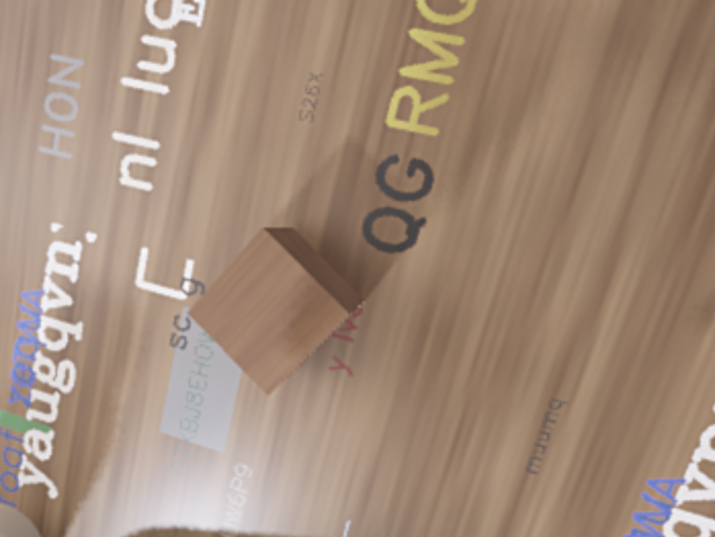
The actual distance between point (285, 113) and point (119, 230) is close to 2.9 inches.
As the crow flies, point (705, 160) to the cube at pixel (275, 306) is 5.1 inches.
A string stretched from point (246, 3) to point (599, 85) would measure 4.4 inches.
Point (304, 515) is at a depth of 8.7 inches.
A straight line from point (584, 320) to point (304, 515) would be 4.6 inches long.
